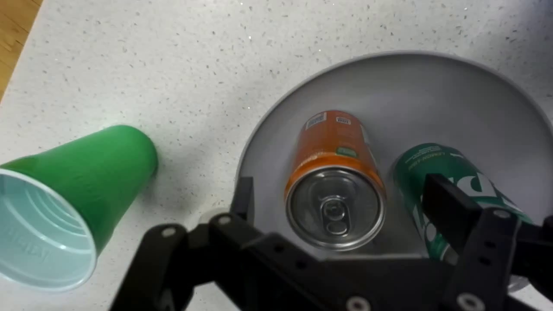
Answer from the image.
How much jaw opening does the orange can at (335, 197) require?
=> roughly 4.9 cm
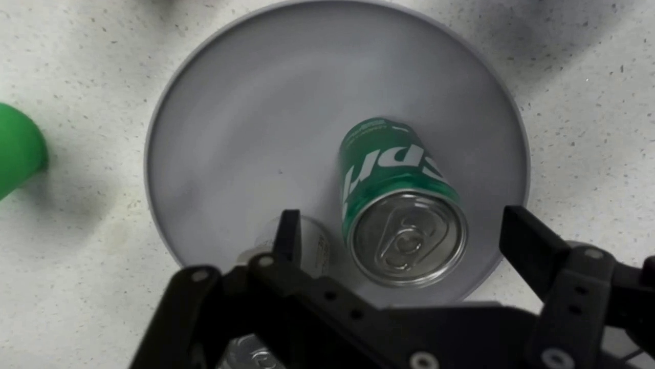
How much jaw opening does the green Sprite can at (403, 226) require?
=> roughly 5.1 cm
